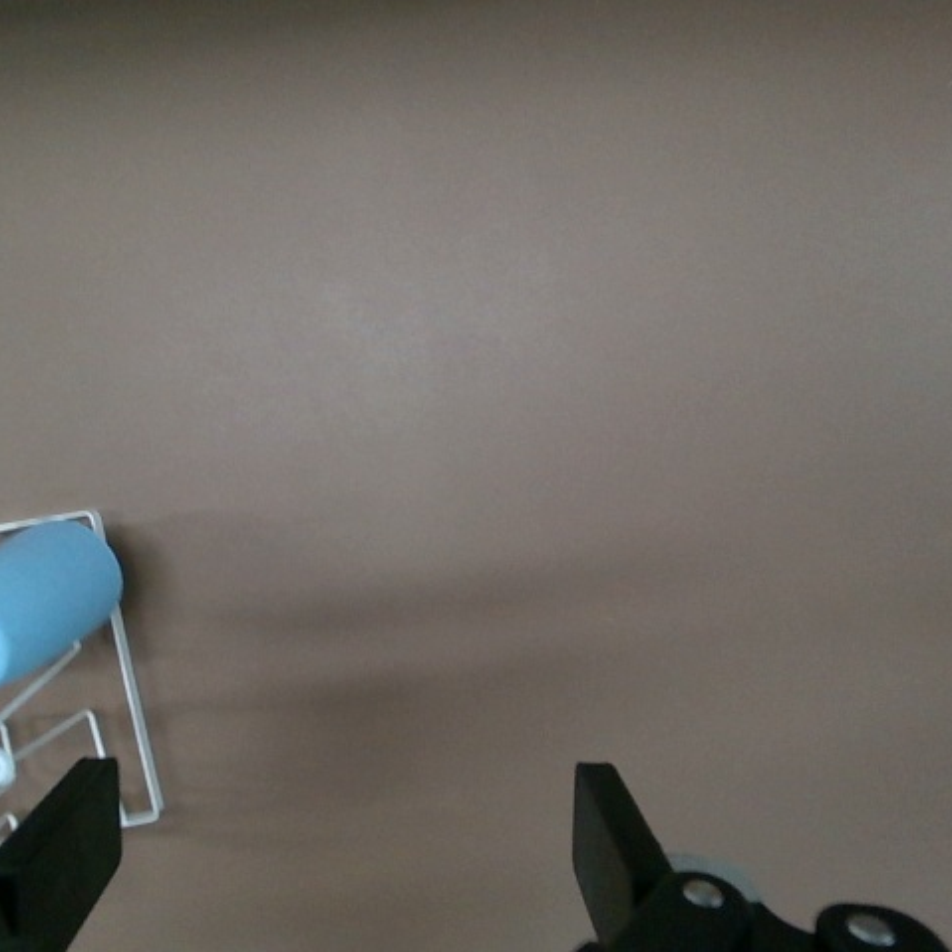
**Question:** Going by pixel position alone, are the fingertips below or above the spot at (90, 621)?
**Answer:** below

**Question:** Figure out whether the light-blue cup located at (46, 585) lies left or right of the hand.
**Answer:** left

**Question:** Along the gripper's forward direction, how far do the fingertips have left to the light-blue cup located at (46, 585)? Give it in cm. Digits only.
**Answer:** 28

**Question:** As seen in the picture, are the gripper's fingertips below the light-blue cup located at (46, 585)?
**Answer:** yes

